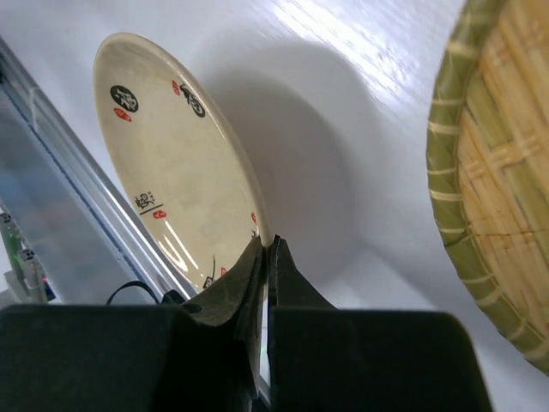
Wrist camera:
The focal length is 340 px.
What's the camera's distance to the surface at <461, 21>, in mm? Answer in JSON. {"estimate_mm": 92}
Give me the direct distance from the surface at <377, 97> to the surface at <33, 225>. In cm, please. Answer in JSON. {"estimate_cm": 76.7}
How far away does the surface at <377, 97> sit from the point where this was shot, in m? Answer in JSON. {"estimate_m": 0.136}
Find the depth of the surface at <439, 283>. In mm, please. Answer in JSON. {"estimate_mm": 146}
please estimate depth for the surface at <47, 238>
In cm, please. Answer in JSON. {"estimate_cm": 62.9}
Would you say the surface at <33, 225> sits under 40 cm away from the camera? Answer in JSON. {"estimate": false}
